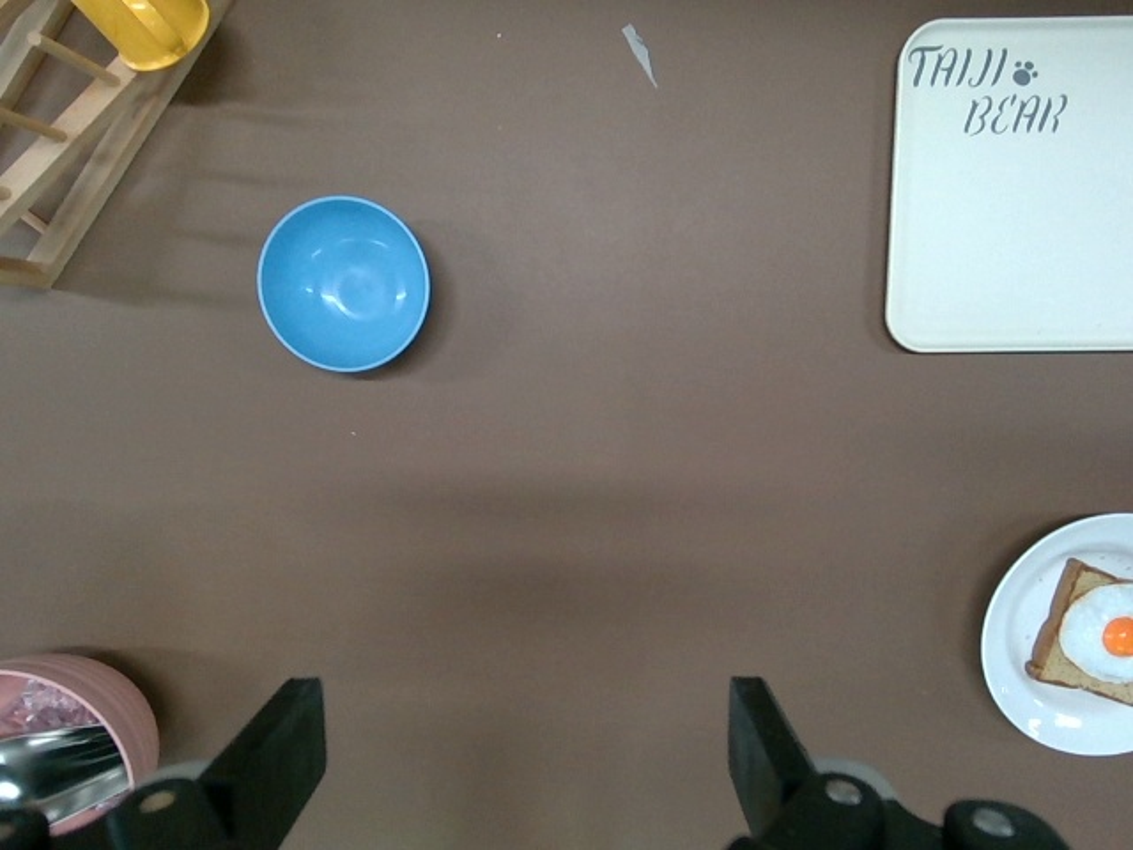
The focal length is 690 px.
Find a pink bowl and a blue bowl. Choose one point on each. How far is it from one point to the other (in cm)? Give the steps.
Pink bowl: at (112, 698), depth ~ 56.8 cm
Blue bowl: at (344, 273), depth ~ 56.7 cm
Gap in the image plane ~ 40.4 cm
Depth gap = 56.8 - 56.7 = 0.1 cm
Total distance = sqrt(gap in the image plane**2 + depth gap**2) = sqrt(40.4**2 + 0.1**2) = 40.4 cm
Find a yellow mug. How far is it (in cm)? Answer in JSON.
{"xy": [151, 34], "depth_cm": 47.3}
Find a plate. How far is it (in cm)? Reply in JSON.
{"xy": [1071, 721], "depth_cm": 61.5}
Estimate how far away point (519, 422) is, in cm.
59.8
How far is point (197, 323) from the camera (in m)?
0.59
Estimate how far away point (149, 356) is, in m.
0.59
